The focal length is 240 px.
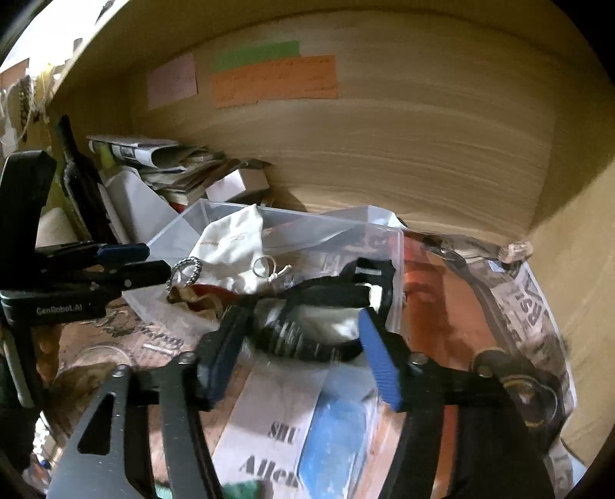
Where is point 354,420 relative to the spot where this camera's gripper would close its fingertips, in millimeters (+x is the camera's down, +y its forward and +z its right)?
(95, 22, 41)

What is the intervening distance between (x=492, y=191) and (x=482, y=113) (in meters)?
0.111

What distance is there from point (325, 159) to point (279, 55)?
6.78 inches

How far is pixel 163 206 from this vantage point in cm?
31.3

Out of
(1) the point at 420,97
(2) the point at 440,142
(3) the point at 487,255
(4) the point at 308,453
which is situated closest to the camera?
(4) the point at 308,453

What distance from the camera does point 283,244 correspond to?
307 mm

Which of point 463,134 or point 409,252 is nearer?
point 463,134

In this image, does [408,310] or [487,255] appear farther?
[487,255]

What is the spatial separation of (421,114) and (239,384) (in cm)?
35.7

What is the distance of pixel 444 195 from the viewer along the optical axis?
0.925 feet

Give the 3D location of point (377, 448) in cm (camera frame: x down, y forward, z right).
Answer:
(14.8, 12.8, 5.7)

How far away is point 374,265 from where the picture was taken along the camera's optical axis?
0.195 meters

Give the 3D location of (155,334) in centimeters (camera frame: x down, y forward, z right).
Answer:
(9.1, 22.3, -16.7)

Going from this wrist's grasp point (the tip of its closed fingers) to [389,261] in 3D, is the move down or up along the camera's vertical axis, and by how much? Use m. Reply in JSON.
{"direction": "up", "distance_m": 0.030}

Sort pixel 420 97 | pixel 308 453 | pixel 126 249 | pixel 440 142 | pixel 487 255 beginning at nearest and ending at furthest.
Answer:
1. pixel 308 453
2. pixel 126 249
3. pixel 420 97
4. pixel 440 142
5. pixel 487 255

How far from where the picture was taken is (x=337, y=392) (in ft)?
0.569

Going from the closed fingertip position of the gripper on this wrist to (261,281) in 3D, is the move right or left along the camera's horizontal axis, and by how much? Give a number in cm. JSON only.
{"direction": "left", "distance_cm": 4.3}

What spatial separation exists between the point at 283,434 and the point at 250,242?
18.8cm

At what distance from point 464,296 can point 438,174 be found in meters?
0.164

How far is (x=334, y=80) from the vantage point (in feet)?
0.799

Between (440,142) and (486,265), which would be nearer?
(440,142)

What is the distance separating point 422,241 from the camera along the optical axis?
33.6cm

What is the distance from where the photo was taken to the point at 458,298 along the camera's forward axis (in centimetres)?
23.5

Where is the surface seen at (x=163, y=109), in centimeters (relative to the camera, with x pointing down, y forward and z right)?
(-28.8, 34.6, -27.3)

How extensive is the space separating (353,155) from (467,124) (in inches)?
6.60

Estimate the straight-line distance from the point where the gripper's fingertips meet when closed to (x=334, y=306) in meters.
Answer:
0.027

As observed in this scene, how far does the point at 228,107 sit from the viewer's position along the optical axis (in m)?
0.314
